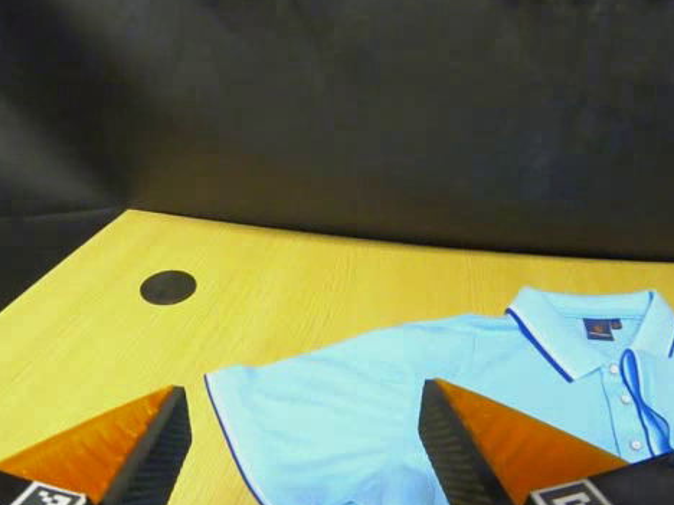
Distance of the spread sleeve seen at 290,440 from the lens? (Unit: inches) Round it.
It's about 11 inches away.
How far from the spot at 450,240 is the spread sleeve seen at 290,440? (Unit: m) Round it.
I get 0.27 metres.
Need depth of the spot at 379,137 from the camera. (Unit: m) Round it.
0.38 metres or so.
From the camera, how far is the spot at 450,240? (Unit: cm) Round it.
The camera is 45 centimetres from the spot at 450,240.
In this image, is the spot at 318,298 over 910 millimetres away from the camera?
No
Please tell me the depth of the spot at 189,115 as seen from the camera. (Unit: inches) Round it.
The depth is 15 inches.
